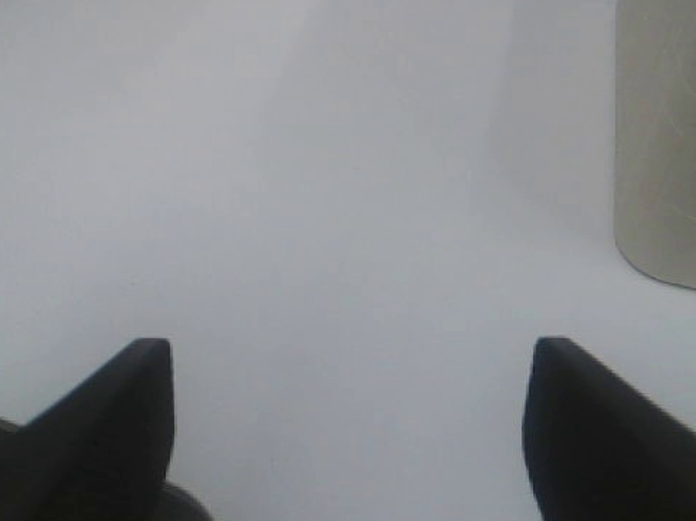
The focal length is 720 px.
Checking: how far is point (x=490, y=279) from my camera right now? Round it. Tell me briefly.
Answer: Point (x=490, y=279) lies at roughly 43 cm from the camera.
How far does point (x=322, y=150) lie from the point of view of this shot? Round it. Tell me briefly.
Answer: The z-distance from the camera to point (x=322, y=150) is 48 cm.
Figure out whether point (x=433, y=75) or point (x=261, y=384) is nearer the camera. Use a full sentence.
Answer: In this photo, of point (x=261, y=384) and point (x=433, y=75), the one closer to the camera is point (x=261, y=384).
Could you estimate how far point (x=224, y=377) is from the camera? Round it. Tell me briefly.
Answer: Measured from the camera, point (x=224, y=377) is 38 cm away.
